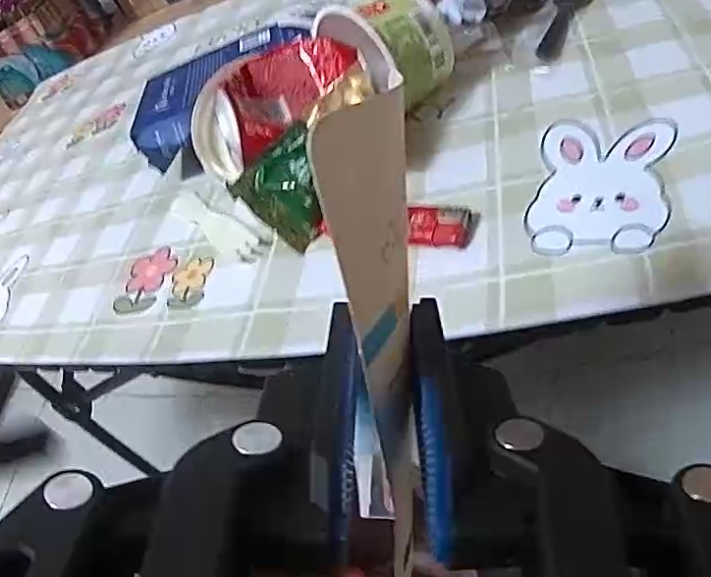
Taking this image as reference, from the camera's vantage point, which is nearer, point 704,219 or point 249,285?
point 704,219

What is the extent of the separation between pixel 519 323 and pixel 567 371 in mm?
550

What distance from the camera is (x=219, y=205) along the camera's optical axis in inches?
15.75

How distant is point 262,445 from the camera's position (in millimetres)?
79

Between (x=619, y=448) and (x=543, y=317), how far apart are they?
0.51 meters

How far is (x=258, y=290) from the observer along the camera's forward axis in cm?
33.1

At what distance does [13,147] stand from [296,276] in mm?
593

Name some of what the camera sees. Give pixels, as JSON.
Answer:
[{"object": "flattened carton", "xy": [371, 233]}]

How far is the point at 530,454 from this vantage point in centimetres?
7.4

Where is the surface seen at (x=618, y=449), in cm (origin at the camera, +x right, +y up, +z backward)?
(30.6, -20.4, -65.9)

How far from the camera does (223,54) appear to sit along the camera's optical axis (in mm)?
468

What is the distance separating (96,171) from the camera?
0.53 m

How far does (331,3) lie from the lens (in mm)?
562

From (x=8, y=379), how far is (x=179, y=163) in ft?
3.45

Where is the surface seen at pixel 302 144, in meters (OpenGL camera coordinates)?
(-0.030, 0.080, -0.331)

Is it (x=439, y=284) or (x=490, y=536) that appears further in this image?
(x=439, y=284)

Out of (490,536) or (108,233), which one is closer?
(490,536)

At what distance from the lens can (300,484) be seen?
0.08 metres
